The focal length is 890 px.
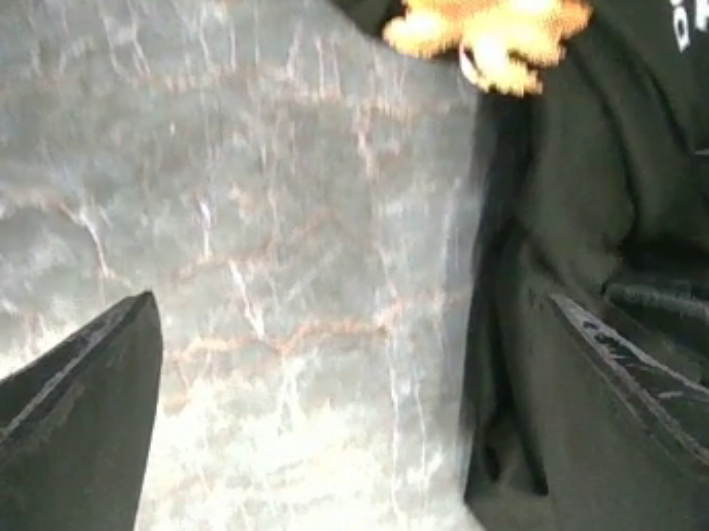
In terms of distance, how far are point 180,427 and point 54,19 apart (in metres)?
0.091

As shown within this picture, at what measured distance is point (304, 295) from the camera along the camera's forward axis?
0.693 feet

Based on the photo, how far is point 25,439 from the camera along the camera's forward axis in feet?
0.290

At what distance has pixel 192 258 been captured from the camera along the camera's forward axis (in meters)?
0.193

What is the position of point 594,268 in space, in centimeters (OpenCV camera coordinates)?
(6.1, 0.1, 22.8)

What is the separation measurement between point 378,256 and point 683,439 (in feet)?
0.453

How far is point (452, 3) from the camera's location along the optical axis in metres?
0.199

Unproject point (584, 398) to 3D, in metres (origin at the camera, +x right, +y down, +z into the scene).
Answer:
(0.029, 0.017, 0.114)

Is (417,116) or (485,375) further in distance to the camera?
(485,375)

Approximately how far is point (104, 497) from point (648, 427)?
6.7 cm

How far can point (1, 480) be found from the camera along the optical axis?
82 mm

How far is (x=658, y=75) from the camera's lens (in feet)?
0.704

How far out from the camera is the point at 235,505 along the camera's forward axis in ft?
0.698

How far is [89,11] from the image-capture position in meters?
0.169

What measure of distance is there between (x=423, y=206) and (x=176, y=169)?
6.8cm

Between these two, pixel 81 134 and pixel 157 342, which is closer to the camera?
pixel 157 342

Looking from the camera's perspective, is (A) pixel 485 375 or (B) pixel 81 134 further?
(A) pixel 485 375

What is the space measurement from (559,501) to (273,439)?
9.9cm

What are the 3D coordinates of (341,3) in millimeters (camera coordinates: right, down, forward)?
(-3, -59, 195)

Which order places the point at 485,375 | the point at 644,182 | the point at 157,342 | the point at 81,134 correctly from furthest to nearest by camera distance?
1. the point at 485,375
2. the point at 644,182
3. the point at 81,134
4. the point at 157,342

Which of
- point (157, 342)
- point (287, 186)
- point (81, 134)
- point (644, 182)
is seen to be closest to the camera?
point (157, 342)

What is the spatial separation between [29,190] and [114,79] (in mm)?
27

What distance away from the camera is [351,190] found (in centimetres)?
21.3
